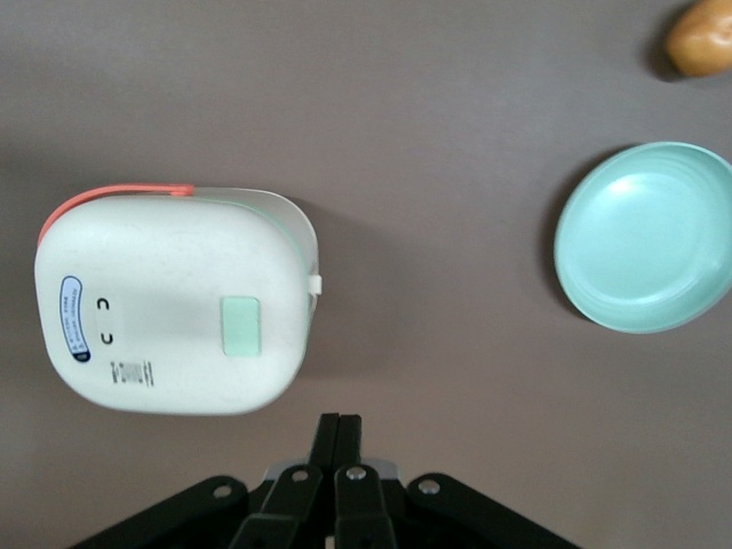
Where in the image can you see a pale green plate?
[646,237]

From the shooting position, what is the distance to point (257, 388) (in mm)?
318

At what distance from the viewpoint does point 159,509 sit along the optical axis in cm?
9.5

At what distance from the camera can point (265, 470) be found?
0.547m

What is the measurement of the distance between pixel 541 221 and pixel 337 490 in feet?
1.394

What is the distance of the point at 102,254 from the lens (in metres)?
0.288

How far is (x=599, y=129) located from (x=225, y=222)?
37.8cm

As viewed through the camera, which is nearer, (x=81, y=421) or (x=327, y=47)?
(x=327, y=47)

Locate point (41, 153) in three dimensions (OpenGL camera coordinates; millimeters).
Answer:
(-339, 125, -449)

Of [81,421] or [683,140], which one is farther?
[81,421]

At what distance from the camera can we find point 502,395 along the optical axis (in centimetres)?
52.1

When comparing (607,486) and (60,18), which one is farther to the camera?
(607,486)

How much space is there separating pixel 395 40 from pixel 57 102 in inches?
13.40

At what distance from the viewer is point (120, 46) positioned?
0.422 metres

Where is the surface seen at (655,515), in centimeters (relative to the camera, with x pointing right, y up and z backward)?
(37.1, -31.3, -56.9)

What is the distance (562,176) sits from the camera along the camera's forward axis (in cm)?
45.5

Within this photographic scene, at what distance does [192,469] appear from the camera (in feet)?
1.801

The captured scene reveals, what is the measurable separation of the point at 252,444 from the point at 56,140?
0.399 metres

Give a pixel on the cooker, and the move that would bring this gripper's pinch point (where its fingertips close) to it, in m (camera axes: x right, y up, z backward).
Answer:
[173,296], offset (-0.123, 0.039, -0.140)
